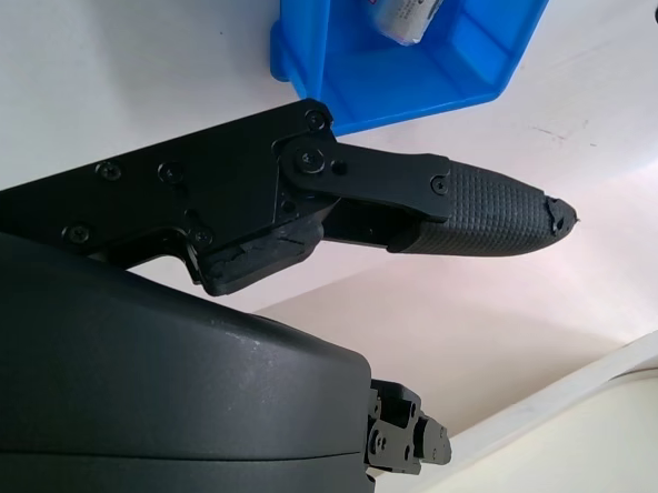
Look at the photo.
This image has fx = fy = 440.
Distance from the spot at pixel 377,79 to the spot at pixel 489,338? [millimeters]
713 mm.
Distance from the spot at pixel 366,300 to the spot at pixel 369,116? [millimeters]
639 mm.
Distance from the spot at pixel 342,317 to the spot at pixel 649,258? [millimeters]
723 mm.
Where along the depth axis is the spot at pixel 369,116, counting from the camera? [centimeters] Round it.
28 cm.
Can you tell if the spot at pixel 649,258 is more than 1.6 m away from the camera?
Nope.
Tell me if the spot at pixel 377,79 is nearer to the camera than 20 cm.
Nope.
